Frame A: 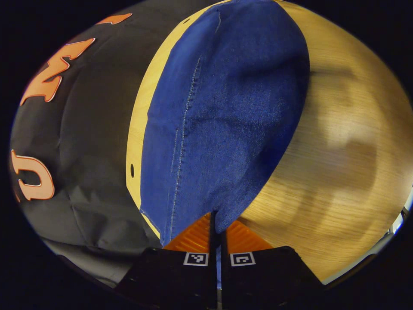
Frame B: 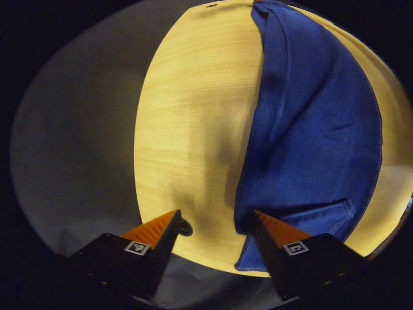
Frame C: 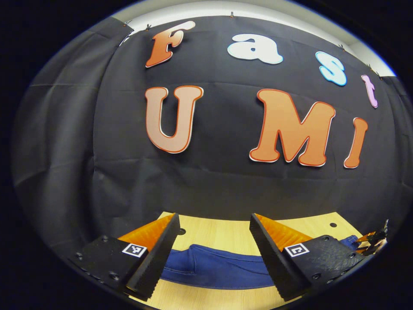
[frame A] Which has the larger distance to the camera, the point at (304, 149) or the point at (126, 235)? I think the point at (126, 235).
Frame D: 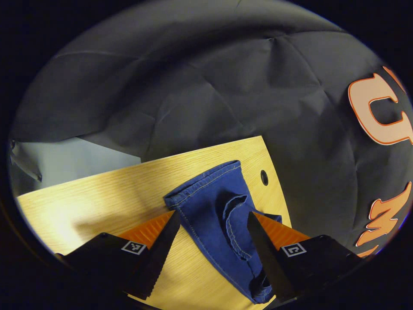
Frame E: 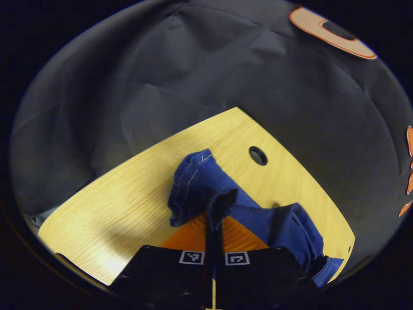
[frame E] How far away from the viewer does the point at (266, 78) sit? Somewhere near 24.8 cm.
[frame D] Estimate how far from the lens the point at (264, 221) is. It's 11.2 cm away.
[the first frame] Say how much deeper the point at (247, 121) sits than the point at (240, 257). 7.6 cm.
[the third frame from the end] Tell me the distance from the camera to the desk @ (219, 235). That's 20.8 cm.
